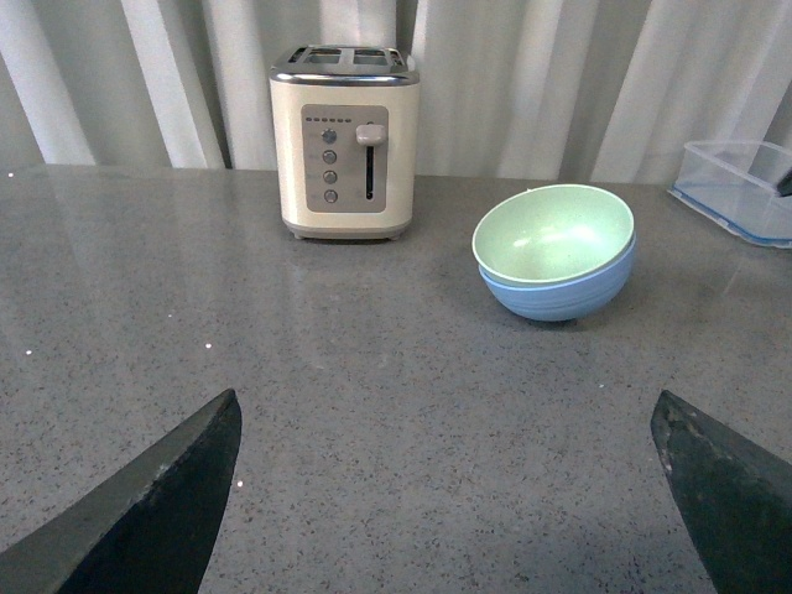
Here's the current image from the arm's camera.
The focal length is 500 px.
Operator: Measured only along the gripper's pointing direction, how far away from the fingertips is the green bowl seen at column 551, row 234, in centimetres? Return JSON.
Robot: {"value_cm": 37.8}
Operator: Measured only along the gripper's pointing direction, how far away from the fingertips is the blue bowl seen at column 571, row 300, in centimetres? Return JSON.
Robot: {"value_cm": 27.1}
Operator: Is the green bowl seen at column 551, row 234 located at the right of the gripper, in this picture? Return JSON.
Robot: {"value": true}
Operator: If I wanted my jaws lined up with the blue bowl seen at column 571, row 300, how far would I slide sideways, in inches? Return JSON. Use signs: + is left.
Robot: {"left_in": -5.3}
